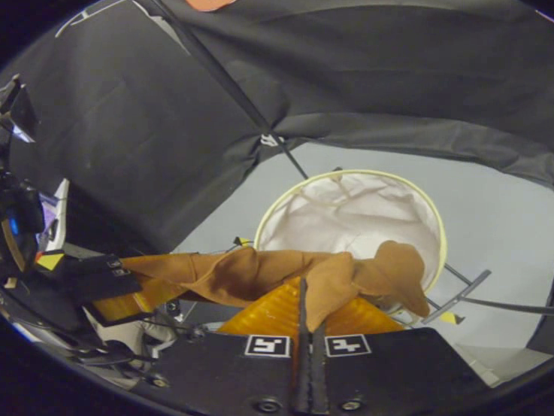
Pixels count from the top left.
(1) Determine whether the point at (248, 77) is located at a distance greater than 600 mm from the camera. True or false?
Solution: True
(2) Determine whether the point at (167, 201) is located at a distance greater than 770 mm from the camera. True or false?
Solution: True
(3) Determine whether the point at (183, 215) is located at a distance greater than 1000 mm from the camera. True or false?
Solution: True
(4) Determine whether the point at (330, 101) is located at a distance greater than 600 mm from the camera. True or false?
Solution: True
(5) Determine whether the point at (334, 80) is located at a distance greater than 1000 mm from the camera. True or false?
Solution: False
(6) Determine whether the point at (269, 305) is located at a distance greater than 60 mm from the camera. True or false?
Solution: True
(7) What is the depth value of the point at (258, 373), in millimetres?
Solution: 53
